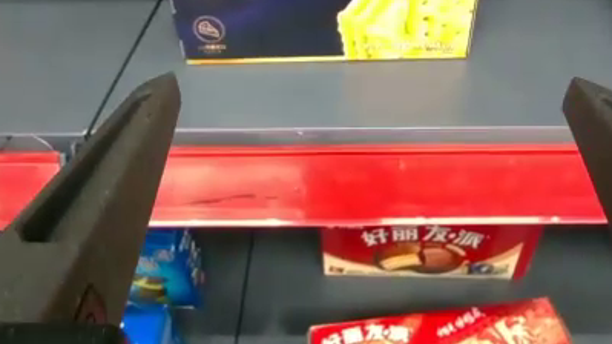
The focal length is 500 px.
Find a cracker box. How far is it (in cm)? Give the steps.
Position in the image: (428, 251)
Edges: (322, 249), (532, 252)
Apparent size = sqrt((532 - 322)^2 + (252 - 249)^2) = 210 px
Actual size: about 25.4 cm
Distance = focal length * actual size / apparent size = 500 * 25.4 / 210 = 60.5 cm
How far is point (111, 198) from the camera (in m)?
0.08
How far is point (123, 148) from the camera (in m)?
0.09
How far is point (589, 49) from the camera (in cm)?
29.4
